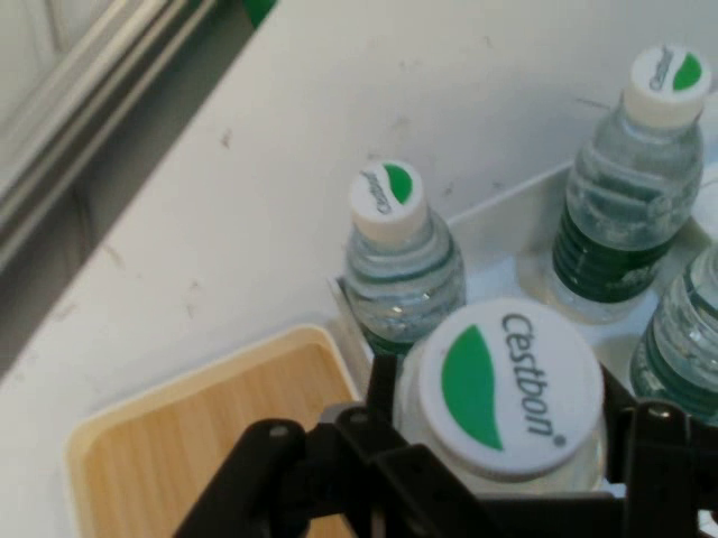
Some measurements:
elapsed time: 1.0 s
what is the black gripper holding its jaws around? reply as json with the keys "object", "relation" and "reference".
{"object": "bottle", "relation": "between", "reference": "black gripper jaws"}
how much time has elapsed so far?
1.0 s has elapsed so far.
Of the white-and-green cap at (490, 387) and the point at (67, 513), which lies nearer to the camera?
the white-and-green cap at (490, 387)
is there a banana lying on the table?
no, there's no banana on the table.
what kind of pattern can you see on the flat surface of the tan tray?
it has a striped wood-grain pattern.
